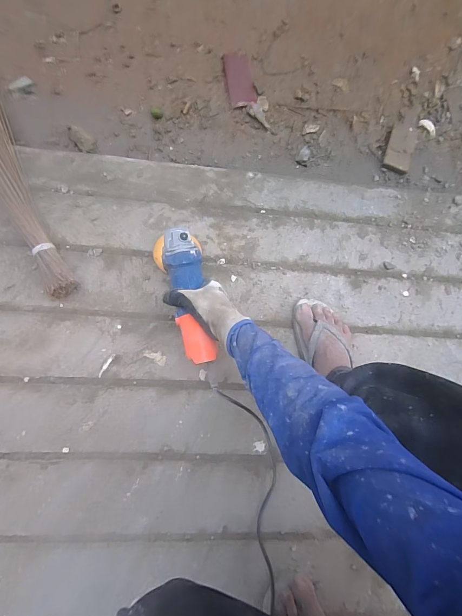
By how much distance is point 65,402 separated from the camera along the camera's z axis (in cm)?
55.2

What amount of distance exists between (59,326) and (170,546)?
425mm

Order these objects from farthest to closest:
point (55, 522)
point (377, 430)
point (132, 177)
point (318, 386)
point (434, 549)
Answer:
point (132, 177) → point (55, 522) → point (318, 386) → point (377, 430) → point (434, 549)

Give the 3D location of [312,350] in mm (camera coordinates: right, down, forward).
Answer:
(152, 79, 585)

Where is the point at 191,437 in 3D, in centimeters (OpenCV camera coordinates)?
(-7.1, 23.5, 57.3)

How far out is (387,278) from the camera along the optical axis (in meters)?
0.69

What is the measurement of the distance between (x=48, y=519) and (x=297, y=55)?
41.71 inches

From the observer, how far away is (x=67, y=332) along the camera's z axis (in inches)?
22.85

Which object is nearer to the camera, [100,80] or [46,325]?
[46,325]

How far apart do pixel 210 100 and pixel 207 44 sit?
0.13 metres

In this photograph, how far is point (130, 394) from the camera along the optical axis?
57.5cm

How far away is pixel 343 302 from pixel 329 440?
0.41 metres

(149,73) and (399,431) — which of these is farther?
(149,73)

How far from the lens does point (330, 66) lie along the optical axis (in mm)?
753

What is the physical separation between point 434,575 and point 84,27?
1009 mm

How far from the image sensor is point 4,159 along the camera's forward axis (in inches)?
23.82

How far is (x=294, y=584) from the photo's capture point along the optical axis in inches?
20.48

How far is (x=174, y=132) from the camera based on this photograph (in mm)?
718

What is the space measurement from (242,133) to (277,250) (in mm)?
300

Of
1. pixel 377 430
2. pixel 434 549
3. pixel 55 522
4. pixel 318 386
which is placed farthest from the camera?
pixel 55 522

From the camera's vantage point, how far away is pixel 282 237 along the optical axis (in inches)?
26.94

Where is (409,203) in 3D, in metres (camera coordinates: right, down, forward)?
(0.423, -0.248, 0.746)

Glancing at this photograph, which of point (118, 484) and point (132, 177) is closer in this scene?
point (118, 484)
